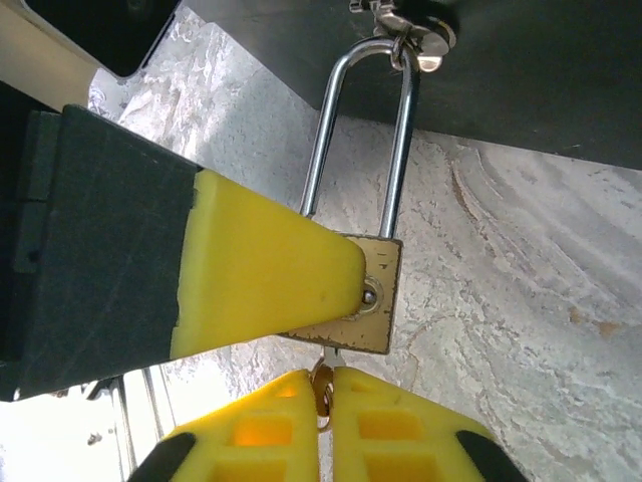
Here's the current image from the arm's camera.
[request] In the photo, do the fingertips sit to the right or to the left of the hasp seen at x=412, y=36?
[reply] left
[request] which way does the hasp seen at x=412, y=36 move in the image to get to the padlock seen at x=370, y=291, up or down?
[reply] down
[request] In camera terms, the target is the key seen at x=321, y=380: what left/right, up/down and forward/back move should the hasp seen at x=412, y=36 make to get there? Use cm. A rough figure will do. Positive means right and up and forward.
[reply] [-2, -8, -2]
